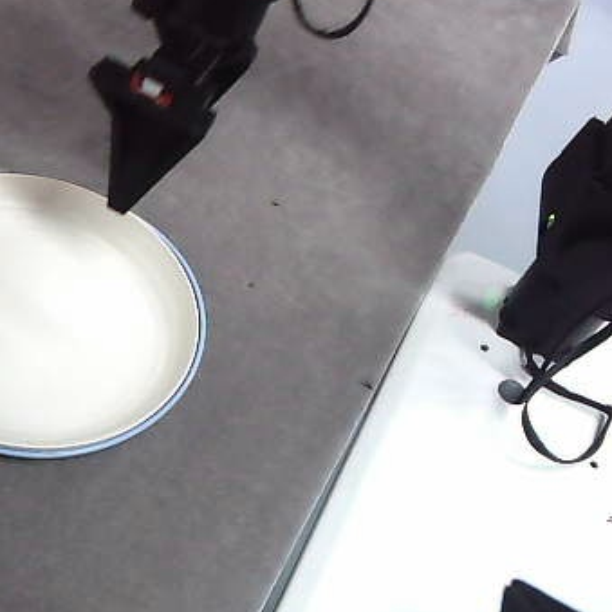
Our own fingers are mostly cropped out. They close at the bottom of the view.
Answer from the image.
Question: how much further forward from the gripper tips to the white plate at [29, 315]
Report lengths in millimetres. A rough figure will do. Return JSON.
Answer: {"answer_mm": 403}

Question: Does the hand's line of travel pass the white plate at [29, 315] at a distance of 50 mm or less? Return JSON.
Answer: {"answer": false}

